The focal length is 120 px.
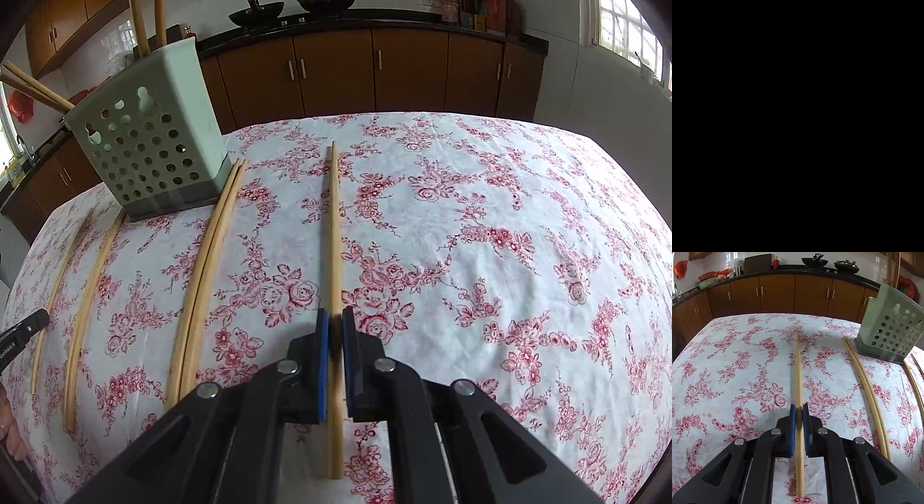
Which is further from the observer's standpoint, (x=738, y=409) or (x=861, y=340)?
(x=861, y=340)

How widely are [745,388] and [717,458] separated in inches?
4.23

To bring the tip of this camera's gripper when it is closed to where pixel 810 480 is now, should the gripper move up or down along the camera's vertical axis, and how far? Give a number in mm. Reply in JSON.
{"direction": "down", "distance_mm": 62}

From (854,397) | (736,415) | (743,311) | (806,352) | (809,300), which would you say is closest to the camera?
(736,415)

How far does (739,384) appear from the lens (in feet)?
0.48

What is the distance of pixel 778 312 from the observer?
1.21 m

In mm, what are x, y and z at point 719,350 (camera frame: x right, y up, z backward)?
(-150, 53, -189)

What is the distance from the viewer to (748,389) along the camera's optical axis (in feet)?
0.47

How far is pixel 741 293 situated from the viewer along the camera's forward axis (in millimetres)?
992

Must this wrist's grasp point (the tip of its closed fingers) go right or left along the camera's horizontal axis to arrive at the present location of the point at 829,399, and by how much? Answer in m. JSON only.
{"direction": "right", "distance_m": 0.038}

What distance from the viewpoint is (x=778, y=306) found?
1151 millimetres

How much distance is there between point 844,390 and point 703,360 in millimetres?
243

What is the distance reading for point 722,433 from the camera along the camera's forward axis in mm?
103

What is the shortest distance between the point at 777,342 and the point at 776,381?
8.9cm

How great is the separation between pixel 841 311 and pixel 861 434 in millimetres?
1372

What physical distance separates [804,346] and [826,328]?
0.291ft

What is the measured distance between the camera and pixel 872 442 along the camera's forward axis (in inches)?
4.14

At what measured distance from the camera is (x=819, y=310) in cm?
116.1

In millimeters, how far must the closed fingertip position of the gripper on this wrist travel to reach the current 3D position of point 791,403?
11

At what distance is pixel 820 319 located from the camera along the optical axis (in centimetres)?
27.3

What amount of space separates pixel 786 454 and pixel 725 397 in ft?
0.37

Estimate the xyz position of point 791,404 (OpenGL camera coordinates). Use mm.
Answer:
(-7, -27, -121)

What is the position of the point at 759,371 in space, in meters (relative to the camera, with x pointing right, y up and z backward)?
(-0.054, 0.010, -0.162)

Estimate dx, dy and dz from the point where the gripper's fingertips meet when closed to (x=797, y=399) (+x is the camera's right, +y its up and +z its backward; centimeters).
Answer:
(-0.1, 1.1, -0.6)

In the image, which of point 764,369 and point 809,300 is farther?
point 809,300

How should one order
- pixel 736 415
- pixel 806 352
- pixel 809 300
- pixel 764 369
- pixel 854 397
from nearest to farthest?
1. pixel 736 415
2. pixel 854 397
3. pixel 764 369
4. pixel 806 352
5. pixel 809 300

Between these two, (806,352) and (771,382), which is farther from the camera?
(806,352)
